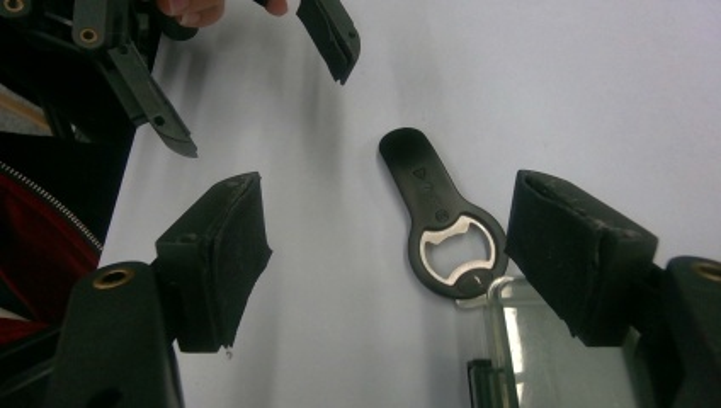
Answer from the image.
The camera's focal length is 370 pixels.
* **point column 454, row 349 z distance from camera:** 161 mm
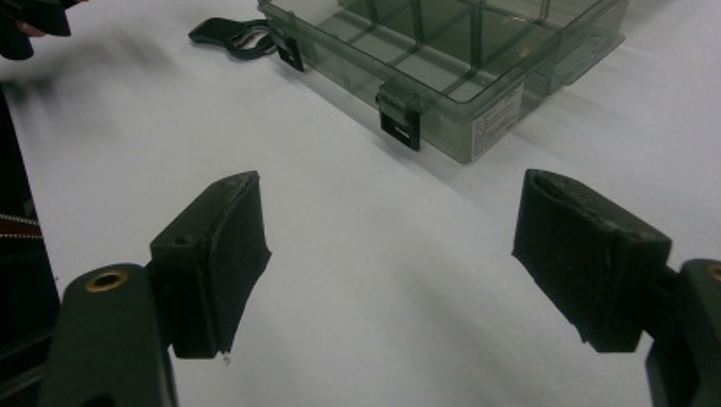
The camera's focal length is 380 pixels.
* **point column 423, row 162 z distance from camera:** 199 mm
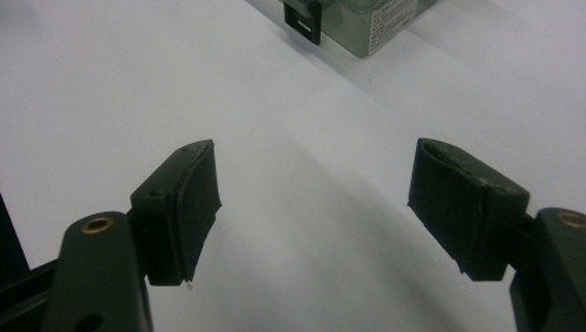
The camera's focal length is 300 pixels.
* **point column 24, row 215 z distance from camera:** 159 mm
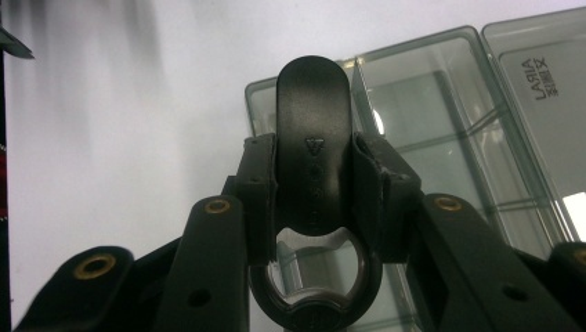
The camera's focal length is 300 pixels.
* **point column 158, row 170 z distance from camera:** 212 mm
